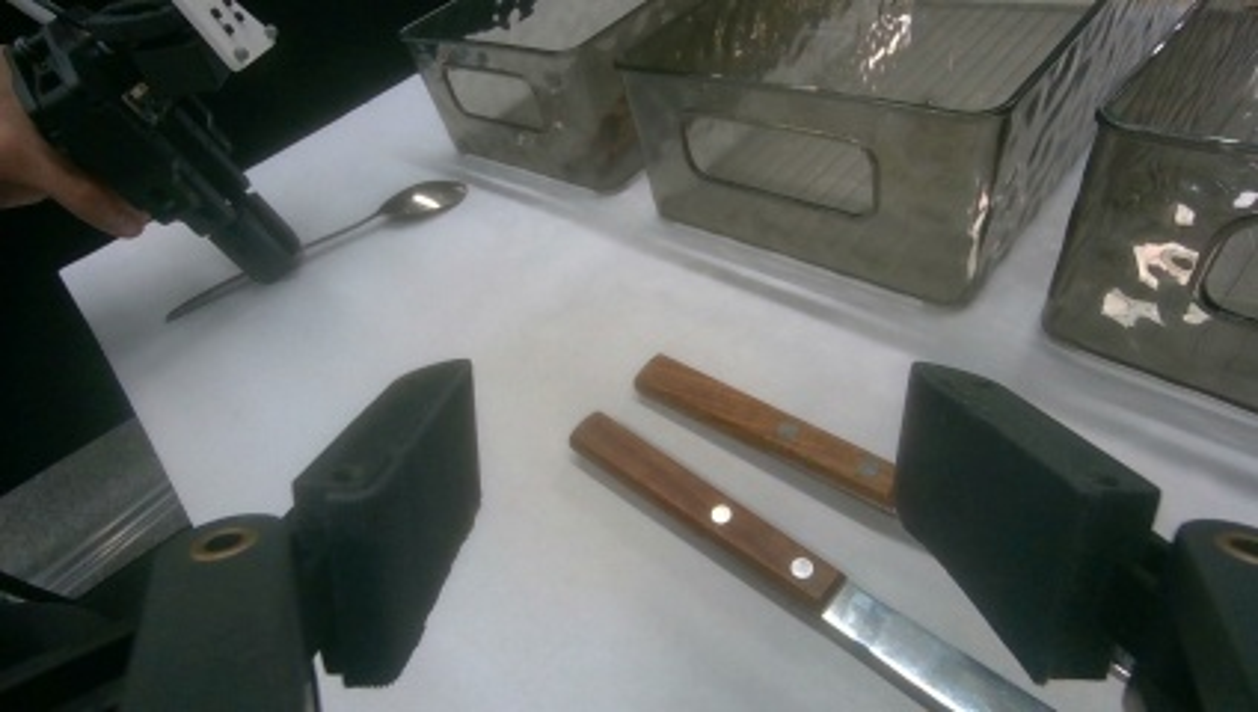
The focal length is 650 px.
Operator: If you scatter-plot the objects' pixel coordinates on matplotlib's default y-up axes without inverting them, which of the spoon at <434, 197> or the wooden handle at <621, 452> is plotted lower?
Robot: the spoon
Operator: Would the spoon at <434, 197> need a longer hook than the wooden handle at <621, 452> to pull it in to the camera?
Robot: yes
